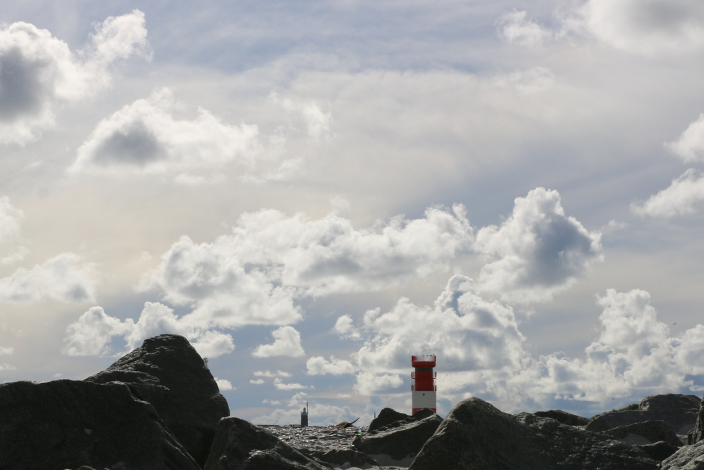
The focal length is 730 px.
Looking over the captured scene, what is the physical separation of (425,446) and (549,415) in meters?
10.2

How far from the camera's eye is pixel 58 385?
880 centimetres

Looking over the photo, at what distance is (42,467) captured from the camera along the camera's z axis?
8.07m

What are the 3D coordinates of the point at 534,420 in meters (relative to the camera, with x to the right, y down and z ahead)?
(1.78, 1.83, 7.15)

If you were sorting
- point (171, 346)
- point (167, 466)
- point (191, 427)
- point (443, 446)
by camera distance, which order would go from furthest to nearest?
1. point (171, 346)
2. point (191, 427)
3. point (167, 466)
4. point (443, 446)

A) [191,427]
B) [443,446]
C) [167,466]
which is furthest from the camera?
[191,427]

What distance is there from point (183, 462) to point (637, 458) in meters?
4.98

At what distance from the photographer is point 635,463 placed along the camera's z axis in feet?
22.1

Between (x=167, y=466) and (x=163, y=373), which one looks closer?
(x=167, y=466)

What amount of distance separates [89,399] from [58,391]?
15.4 inches

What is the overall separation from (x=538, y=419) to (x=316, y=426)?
99.2 ft

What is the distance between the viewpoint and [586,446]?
688 cm

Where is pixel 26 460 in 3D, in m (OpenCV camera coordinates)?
(-3.73, 2.59, 8.08)

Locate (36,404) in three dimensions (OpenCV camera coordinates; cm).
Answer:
(-379, 204, 850)

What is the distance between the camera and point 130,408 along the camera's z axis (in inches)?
350

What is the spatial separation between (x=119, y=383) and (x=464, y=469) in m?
5.03

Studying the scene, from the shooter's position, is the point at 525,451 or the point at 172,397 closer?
the point at 525,451

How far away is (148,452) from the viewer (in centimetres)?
828

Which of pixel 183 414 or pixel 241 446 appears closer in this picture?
pixel 241 446

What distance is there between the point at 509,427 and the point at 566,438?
0.74 meters

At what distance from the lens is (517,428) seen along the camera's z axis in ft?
22.0

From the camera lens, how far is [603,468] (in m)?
6.62

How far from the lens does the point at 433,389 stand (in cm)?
4134
